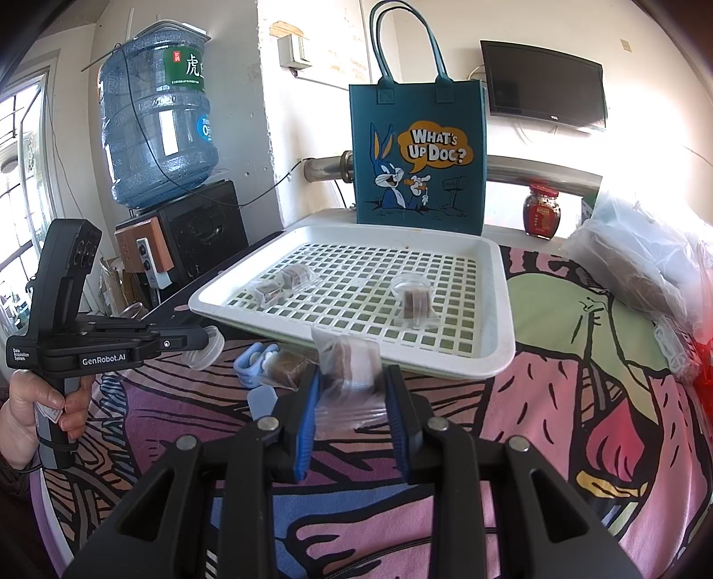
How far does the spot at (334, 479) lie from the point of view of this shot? 13.8 centimeters
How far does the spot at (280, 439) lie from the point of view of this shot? 7.5 centimeters
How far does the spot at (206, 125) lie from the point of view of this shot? 42.9 centimeters
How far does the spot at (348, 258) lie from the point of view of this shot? 37.3 centimeters
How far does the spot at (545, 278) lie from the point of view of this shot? 30.1 centimeters
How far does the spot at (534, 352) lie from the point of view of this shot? 20.3 centimeters
